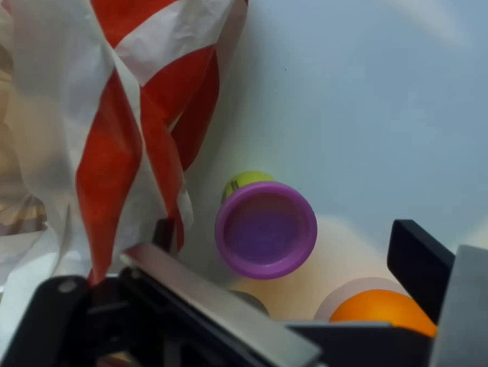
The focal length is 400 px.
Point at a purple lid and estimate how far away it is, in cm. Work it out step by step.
Position in the image: (267, 229)
Endpoints: (217, 214), (314, 247)
Size in the image = √((314 - 217)² + (247 - 214)²) = 102 px
True size ≈ 5.0 cm
Distance = focal length · true size / size in the image = 400 · 5.0 / 102 = 19.6 cm
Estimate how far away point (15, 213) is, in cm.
24.4
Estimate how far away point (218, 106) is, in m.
0.24
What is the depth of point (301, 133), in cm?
24.4
